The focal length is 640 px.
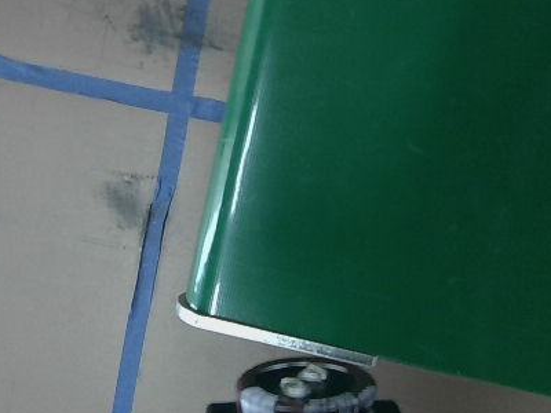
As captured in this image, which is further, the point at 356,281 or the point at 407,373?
the point at 407,373

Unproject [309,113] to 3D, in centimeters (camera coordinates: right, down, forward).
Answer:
(1.2, -3.4, 23.5)

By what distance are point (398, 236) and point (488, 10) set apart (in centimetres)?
8.6

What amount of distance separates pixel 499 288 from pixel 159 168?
16.5cm

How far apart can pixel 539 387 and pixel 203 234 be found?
0.145 meters

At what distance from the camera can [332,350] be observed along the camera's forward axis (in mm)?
253

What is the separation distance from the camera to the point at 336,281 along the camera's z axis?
0.815ft

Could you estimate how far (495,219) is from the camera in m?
0.241

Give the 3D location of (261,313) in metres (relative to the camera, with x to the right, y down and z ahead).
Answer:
(-0.006, 0.042, 0.252)

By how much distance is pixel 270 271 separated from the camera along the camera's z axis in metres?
0.249

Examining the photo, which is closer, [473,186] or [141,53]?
[473,186]

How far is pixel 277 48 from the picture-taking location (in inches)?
9.08

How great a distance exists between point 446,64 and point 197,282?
12.5 centimetres

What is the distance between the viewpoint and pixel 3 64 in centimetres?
30.4

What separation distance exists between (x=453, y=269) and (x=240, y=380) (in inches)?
5.04

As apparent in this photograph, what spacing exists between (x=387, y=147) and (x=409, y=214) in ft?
0.087

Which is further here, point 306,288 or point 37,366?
point 37,366

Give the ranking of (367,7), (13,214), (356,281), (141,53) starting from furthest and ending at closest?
(13,214) > (141,53) > (356,281) > (367,7)

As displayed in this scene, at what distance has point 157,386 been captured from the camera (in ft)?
1.113

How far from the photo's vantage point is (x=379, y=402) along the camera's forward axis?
157mm

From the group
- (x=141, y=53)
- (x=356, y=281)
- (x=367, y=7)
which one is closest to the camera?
(x=367, y=7)

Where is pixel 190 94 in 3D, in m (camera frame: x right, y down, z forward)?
(-0.040, -0.054, 0.303)

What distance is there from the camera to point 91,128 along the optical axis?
310 mm
